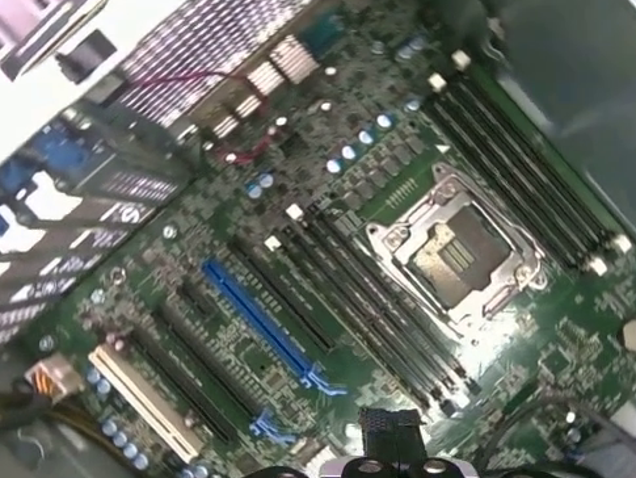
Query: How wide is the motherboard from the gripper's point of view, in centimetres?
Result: About 32.5 cm
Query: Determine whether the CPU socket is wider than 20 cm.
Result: No
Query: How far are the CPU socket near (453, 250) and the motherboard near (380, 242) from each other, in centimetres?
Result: About 4.6 cm
